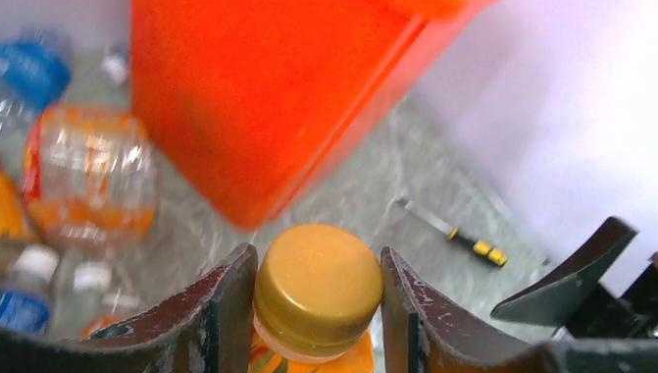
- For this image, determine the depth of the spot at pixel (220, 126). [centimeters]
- I'd estimate 42.4 cm.
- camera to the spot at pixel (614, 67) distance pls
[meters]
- Around 0.625 m.
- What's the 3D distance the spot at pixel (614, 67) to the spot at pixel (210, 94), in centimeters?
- They're about 58.9 cm apart.
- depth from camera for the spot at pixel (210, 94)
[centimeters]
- Looks like 40.4 cm.
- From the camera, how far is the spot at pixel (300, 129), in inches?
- Its depth is about 14.1 in.
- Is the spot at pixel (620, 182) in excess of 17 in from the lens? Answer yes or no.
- yes
